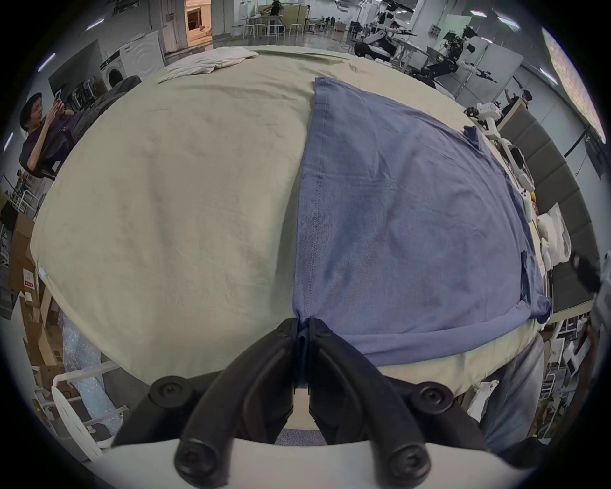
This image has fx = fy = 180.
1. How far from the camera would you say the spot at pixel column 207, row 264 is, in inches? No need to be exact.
Approximately 5 in.
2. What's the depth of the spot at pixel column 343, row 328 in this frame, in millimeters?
Approximately 135 mm.
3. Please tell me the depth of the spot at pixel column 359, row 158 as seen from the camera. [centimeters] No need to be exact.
Approximately 19 cm.
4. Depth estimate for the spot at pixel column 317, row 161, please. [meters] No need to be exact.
Approximately 0.18 m.
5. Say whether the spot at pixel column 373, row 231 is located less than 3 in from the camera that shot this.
No.
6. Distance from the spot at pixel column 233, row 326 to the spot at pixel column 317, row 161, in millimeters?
Approximately 177 mm.
